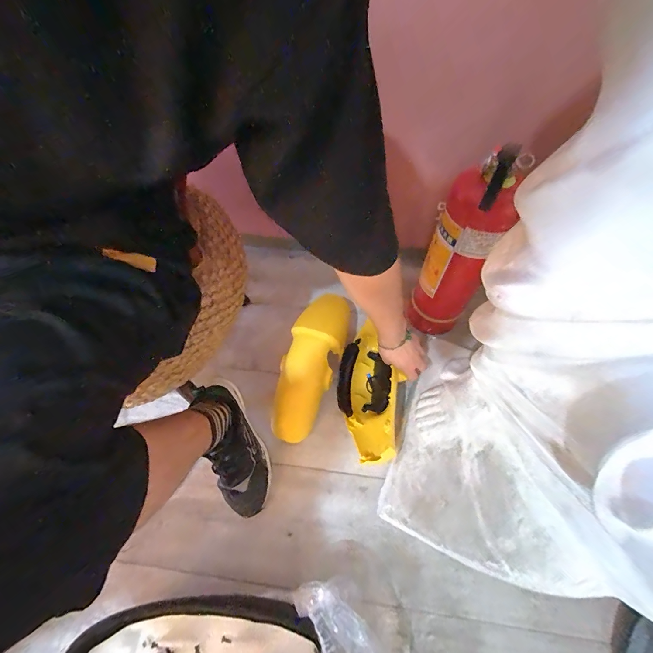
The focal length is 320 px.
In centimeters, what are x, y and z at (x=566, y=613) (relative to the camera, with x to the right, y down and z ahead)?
(40.4, 48.4, 53.5)

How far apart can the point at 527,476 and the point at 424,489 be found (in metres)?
0.17

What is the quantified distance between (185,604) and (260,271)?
2.386 ft

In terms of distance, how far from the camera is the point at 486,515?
0.55 m

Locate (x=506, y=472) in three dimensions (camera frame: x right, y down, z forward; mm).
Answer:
(319, 258, 563)

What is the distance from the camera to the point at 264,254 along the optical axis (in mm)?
910

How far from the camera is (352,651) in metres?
0.43

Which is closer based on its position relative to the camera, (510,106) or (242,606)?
(510,106)

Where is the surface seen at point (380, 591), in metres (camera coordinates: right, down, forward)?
(0.095, 0.464, 0.557)

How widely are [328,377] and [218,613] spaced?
0.41 metres

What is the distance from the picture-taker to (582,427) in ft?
1.31

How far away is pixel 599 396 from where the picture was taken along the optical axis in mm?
385

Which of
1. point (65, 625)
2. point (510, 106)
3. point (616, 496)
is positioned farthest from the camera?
point (65, 625)

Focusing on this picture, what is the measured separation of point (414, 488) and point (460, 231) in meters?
0.46

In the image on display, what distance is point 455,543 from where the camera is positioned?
0.52 meters

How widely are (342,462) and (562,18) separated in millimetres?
704

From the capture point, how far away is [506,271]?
34.7cm

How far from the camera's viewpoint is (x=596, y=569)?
1.508 feet

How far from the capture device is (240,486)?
0.59 m

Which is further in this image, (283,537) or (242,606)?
(283,537)

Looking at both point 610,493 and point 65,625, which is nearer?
point 610,493

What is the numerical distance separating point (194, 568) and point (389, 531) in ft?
1.19

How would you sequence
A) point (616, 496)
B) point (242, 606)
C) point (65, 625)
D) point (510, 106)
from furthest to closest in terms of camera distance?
1. point (65, 625)
2. point (242, 606)
3. point (510, 106)
4. point (616, 496)
